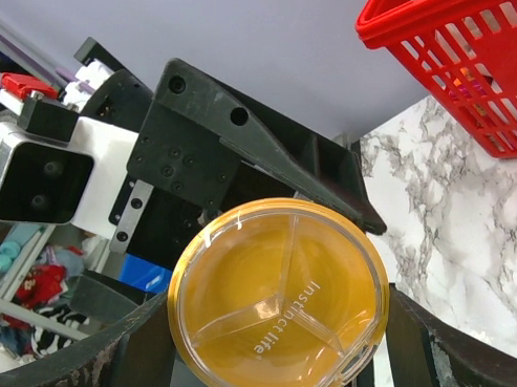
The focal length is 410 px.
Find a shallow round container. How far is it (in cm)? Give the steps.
Position in the image: (278, 297)
Opposite edges: (201, 380), (355, 226)
Size in the image = sqrt((355 - 201)^2 + (380 - 226)^2) = 218 px
True size: about 7.1 cm
Depth = focal length * true size / size in the image = 410 * 7.1 / 218 = 13.4 cm
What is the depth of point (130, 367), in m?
0.10
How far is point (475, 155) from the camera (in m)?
0.53
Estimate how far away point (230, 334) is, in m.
0.14
